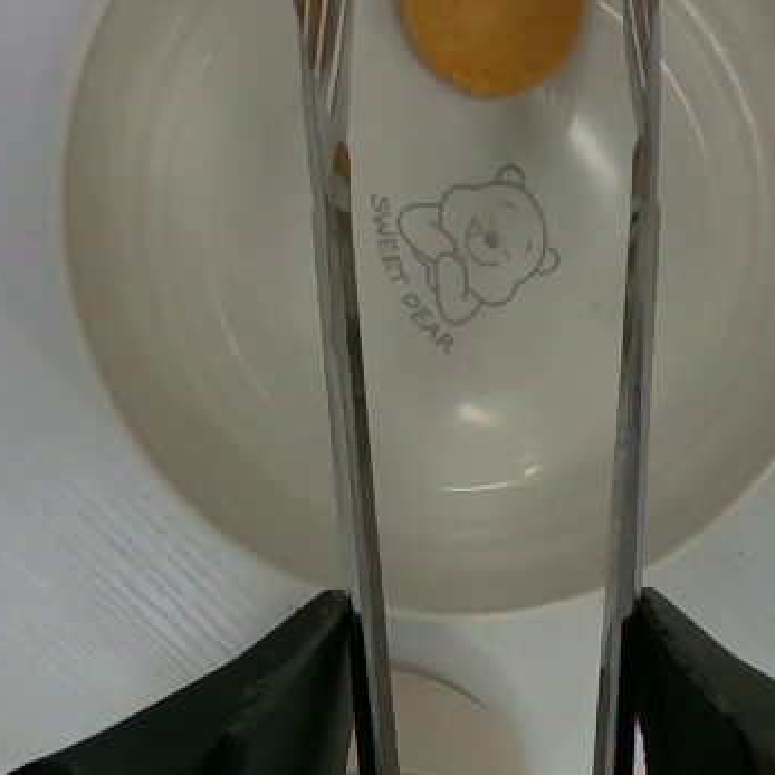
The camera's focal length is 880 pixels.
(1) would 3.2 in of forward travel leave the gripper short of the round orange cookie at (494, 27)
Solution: Yes.
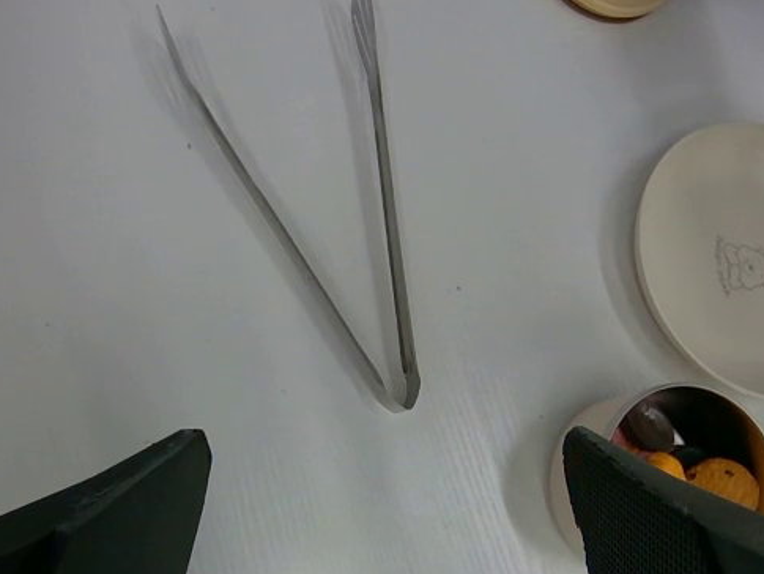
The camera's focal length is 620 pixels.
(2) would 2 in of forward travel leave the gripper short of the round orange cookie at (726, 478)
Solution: Yes.
